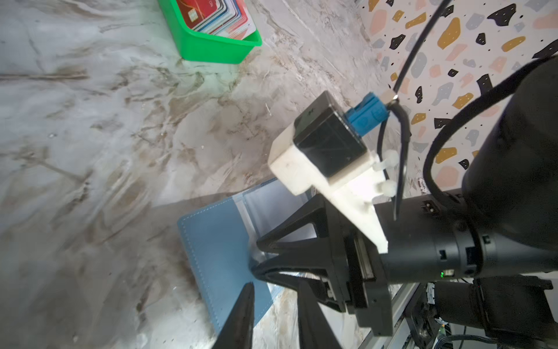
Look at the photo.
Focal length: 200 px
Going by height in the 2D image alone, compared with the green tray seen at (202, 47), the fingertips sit lower.
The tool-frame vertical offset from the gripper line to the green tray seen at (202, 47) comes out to 11.2 centimeters up.
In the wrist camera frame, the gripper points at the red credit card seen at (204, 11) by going up.
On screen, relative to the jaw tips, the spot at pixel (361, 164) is higher.
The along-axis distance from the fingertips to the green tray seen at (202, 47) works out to 17.9 centimeters.
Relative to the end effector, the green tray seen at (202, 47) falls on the left.
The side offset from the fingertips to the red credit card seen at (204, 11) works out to 7.4 centimeters to the left.
